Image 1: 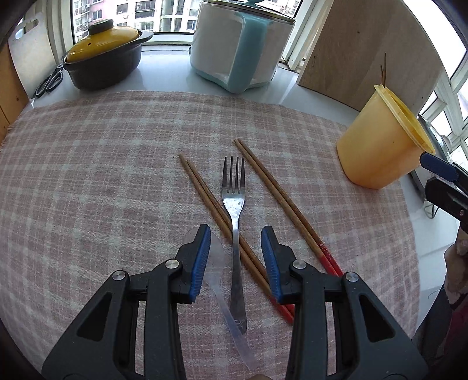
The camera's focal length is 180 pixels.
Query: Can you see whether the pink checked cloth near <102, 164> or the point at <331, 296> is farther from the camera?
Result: pink checked cloth near <102, 164>
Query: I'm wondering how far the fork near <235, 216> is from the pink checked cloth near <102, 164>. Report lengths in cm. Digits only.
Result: 16.3
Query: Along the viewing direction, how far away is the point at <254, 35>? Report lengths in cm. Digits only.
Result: 16.4
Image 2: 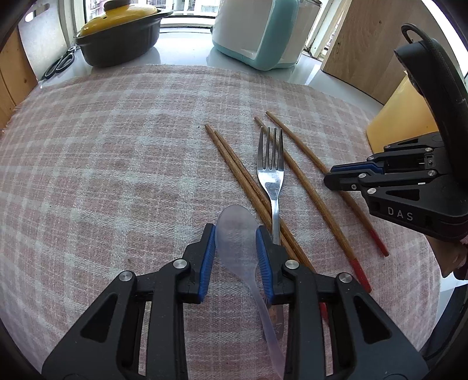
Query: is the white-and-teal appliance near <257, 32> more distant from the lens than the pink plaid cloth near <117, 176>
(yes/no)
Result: yes
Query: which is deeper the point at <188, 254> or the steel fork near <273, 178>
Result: steel fork near <273, 178>
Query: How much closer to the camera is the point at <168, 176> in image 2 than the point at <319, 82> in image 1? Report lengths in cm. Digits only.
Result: 21.4
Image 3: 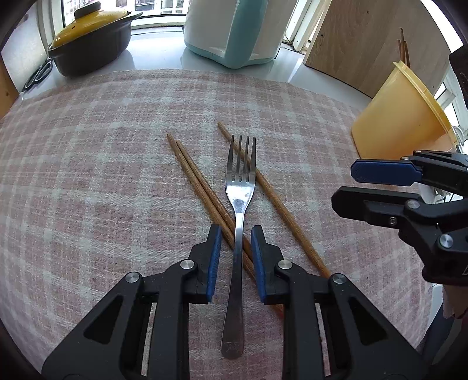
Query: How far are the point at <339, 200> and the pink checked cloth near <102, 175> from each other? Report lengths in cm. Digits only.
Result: 17.7
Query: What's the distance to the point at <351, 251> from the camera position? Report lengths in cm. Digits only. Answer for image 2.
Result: 13.6
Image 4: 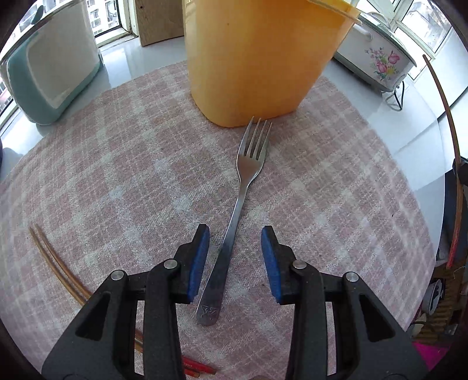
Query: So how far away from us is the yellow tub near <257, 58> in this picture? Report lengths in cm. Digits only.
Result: 9.4
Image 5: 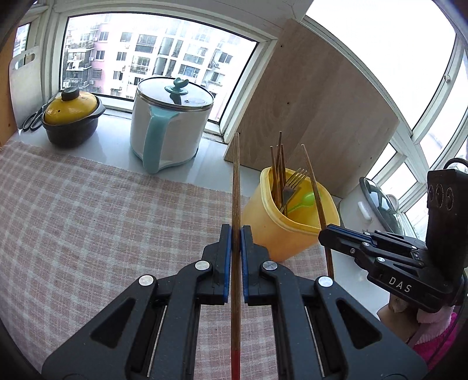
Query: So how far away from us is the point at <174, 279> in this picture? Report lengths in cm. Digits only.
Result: 7.2
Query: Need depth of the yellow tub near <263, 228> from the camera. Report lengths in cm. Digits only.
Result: 23.9
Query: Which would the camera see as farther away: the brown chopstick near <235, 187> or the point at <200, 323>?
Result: point at <200, 323>
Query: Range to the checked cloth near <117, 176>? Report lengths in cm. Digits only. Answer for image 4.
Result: 13.4
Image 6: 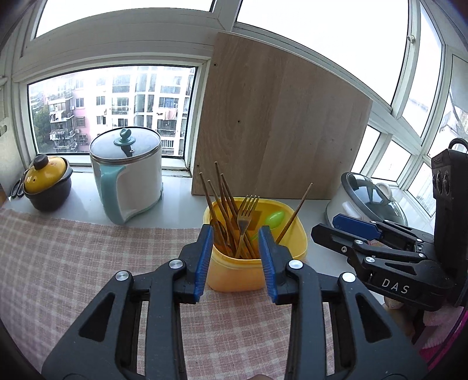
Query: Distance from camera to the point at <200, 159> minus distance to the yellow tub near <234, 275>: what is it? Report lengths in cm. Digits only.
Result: 21.1
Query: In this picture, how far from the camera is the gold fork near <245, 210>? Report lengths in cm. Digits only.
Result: 27.1
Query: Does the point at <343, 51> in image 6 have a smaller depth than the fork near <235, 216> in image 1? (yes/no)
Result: no
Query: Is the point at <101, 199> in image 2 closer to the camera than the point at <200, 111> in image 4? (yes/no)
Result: yes
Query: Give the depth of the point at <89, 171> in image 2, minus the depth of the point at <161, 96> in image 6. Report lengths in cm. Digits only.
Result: -30.1
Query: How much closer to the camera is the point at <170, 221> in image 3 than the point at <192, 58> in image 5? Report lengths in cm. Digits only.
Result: 27.3
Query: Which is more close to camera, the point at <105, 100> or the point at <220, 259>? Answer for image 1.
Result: point at <220, 259>
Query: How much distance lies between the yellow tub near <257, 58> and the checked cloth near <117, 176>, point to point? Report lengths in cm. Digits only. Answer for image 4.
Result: 14.4
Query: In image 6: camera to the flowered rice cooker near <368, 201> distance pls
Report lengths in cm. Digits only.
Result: 44.4
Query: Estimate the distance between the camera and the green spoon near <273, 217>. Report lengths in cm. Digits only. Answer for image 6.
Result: 29.1
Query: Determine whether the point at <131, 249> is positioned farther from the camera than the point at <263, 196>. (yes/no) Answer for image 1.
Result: no
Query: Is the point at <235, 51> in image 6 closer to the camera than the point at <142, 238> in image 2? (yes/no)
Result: no
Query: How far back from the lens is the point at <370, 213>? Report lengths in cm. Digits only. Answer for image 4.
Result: 15.7
